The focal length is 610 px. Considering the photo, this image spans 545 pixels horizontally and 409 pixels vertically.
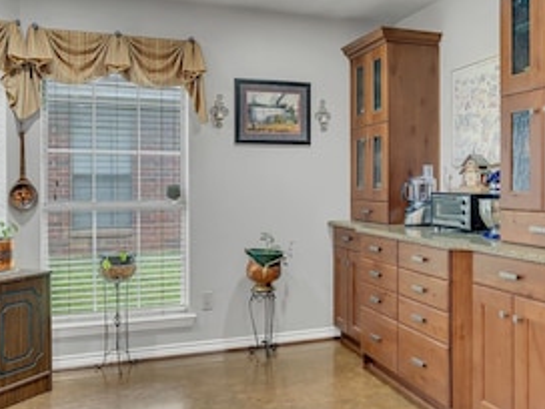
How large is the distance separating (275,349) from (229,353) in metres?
0.35

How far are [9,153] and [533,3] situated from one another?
341 cm

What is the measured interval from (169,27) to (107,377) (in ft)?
8.32

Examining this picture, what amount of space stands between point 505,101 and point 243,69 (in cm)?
239

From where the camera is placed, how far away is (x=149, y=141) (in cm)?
472

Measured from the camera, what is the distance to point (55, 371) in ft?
14.7

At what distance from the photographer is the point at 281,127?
16.2ft

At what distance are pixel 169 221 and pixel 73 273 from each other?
0.75 metres

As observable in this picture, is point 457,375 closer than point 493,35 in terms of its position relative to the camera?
Yes

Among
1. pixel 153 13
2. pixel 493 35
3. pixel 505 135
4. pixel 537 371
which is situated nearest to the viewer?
pixel 537 371

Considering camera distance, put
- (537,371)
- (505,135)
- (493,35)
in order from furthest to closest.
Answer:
(493,35)
(505,135)
(537,371)

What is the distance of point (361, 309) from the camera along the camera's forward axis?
4376mm

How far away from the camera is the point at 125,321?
15.3 ft

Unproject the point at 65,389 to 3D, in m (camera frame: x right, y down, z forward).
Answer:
(-1.28, 1.17, 4.13)

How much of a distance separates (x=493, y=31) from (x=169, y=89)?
2.40 m

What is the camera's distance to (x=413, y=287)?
3.54 m

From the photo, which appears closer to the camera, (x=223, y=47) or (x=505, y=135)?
(x=505, y=135)

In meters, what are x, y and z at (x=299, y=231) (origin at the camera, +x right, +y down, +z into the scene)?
(0.24, 0.22, 5.02)

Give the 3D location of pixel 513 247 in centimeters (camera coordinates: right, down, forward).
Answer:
(114, 20, 275)

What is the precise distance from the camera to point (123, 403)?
150 inches

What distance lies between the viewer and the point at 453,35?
4.23 metres

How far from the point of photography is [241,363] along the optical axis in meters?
4.52

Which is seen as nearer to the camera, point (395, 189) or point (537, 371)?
point (537, 371)
